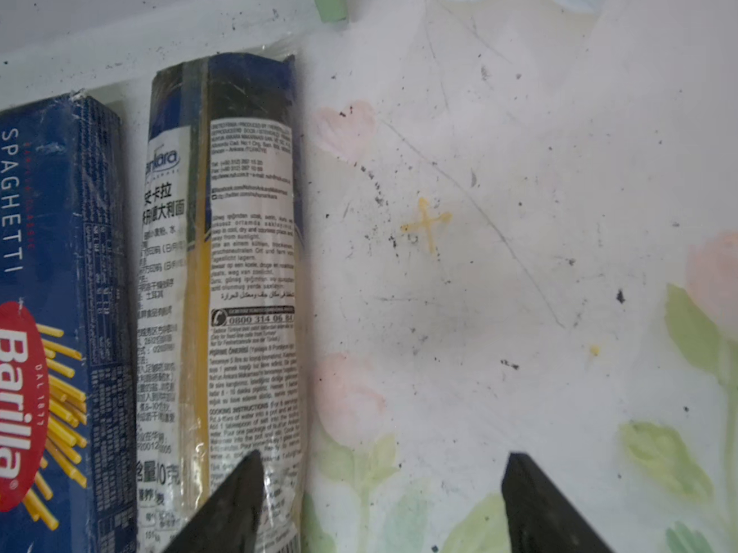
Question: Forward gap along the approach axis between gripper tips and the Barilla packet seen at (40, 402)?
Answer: about 6 centimeters

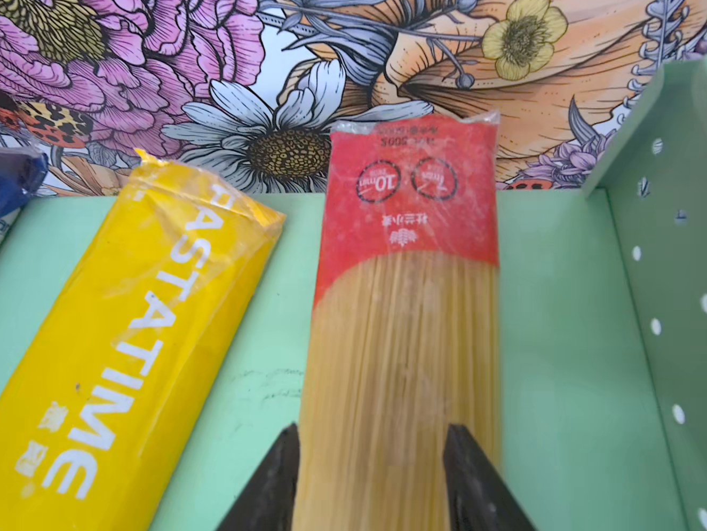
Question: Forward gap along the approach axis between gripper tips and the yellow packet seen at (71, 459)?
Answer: about 2 centimeters

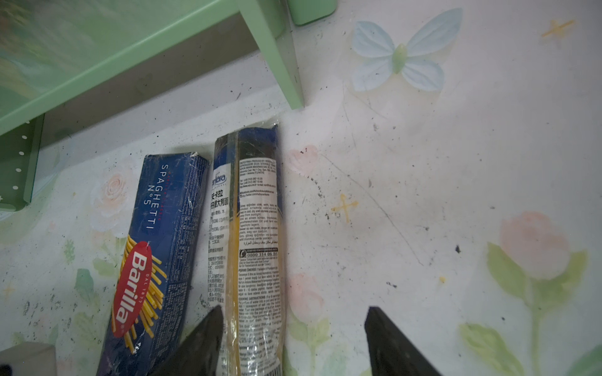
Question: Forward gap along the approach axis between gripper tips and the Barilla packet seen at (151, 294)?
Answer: about 8 centimeters

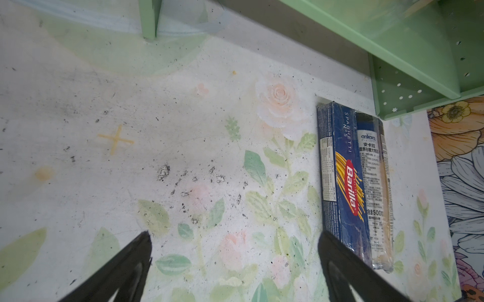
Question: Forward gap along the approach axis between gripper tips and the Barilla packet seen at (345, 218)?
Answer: about 12 centimeters

